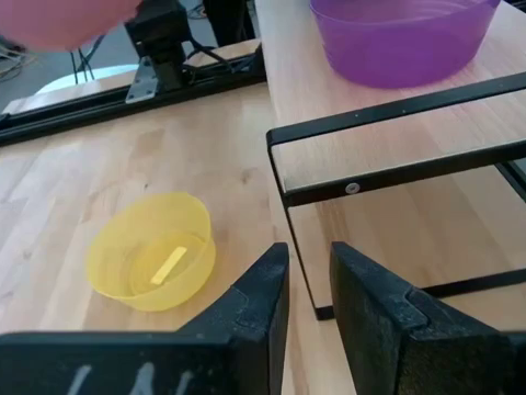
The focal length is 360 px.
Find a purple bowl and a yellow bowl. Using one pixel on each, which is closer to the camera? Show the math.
Purple bowl: pixel (400, 43), depth ≈ 20.2 cm
Yellow bowl: pixel (151, 254), depth ≈ 36.4 cm
Comparison: 20.2 < 36.4
Answer: purple bowl
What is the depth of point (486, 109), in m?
0.192
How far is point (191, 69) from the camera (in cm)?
58.7
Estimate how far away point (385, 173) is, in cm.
17.8
